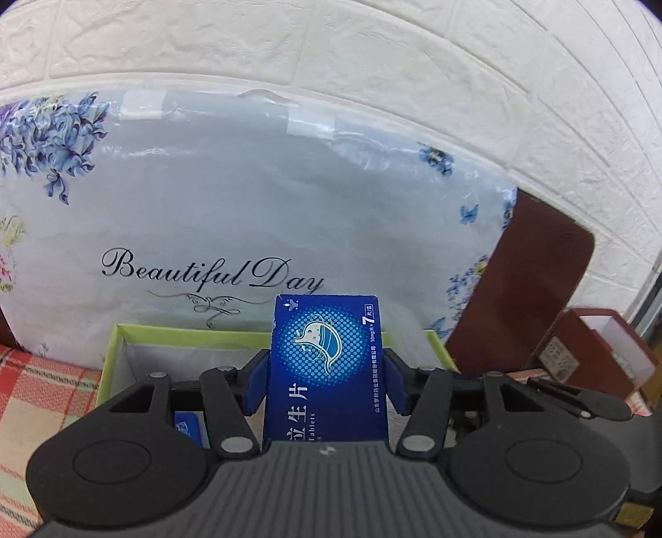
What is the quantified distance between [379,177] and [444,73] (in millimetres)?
100

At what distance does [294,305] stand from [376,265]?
10.3 cm

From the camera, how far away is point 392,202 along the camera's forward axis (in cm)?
20.7

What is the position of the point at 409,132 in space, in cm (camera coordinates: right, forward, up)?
(6.0, 19.7, 10.6)

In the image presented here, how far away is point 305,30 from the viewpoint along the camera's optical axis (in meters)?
0.15

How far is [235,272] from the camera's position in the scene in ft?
0.70

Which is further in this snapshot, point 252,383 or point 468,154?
point 468,154

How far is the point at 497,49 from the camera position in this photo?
16.5 cm

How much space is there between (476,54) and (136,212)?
274 millimetres

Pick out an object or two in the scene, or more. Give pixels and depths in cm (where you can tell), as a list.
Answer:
- small blue packet [188, 428]
- brown carton [596, 356]
- open green box [108, 356]: 16.7 cm
- blue tablet box [326, 363]: 13.3 cm
- plaid tablecloth [37, 397]

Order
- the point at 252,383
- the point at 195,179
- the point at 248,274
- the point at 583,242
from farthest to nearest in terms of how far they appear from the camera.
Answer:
the point at 583,242 → the point at 248,274 → the point at 195,179 → the point at 252,383

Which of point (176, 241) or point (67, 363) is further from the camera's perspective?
point (67, 363)

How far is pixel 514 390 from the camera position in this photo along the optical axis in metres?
0.08

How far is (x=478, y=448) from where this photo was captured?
0.05m

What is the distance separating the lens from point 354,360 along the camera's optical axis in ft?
0.44

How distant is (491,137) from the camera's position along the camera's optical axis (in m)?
0.21

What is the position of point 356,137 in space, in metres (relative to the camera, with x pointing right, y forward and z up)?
(0.019, 0.178, 0.090)

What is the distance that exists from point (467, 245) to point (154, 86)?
0.873 feet
